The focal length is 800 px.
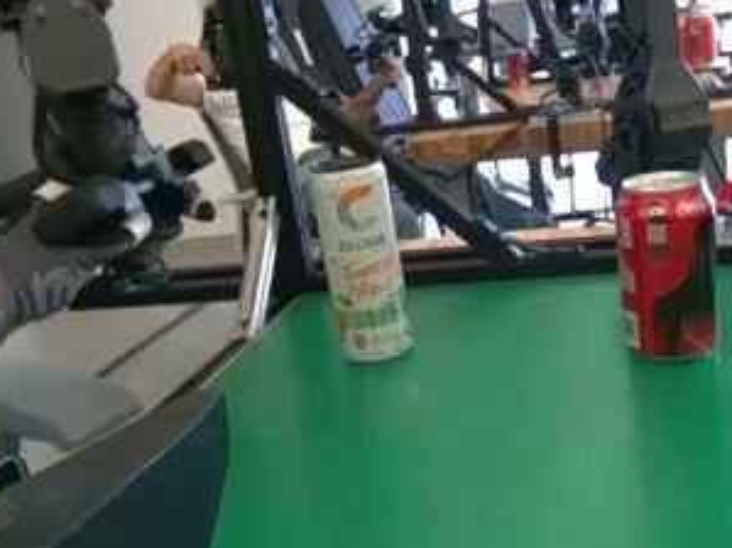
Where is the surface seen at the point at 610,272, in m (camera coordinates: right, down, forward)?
(0.227, -0.001, 0.720)

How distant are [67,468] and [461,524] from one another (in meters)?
0.339

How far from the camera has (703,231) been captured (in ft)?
1.670

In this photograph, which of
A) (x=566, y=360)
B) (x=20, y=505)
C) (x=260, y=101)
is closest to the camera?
(x=20, y=505)

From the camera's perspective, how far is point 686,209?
50.3 cm

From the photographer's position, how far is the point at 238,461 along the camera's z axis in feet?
1.675

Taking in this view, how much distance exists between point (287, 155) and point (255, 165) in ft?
0.110

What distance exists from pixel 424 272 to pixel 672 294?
0.300 meters

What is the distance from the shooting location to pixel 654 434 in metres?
0.448

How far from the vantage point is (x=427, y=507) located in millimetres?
415

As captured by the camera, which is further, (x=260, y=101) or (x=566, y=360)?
(x=260, y=101)

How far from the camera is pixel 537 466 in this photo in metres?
0.435

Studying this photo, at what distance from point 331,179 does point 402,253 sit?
0.247m

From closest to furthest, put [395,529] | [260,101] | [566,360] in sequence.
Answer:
[395,529], [566,360], [260,101]

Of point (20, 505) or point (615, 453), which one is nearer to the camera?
point (20, 505)

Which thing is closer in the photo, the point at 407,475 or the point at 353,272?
the point at 407,475

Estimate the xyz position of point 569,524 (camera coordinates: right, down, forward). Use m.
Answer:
(0.100, 0.123, 0.377)

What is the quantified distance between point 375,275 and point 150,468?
20.61 inches

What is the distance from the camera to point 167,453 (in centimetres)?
8.9

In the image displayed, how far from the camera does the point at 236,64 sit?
78.6 cm

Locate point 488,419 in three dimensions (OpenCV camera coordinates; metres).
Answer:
(0.078, 0.092, 0.497)

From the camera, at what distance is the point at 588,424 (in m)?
0.468

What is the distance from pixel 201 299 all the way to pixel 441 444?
412 mm
